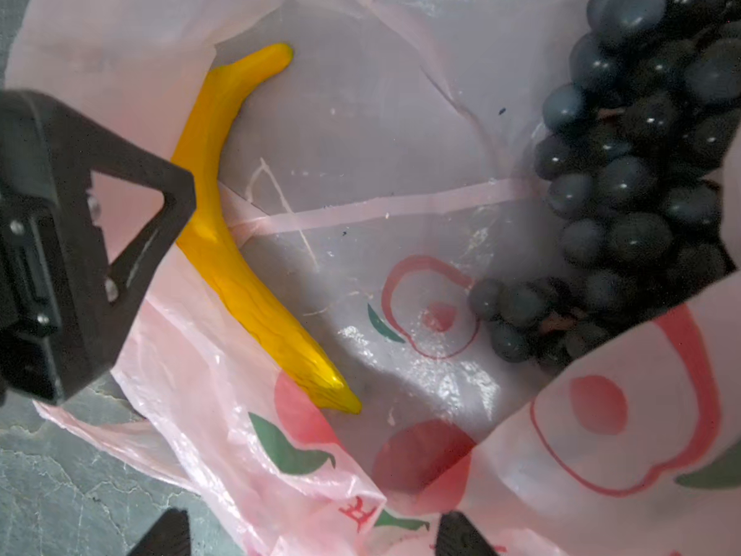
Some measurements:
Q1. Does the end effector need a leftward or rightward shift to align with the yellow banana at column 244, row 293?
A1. left

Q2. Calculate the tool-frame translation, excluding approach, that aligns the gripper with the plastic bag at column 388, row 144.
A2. right 1.6 inches; up 2.1 inches

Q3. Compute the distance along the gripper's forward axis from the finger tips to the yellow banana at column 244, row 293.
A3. 4.6 inches

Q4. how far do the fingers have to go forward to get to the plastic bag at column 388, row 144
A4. 6.5 inches

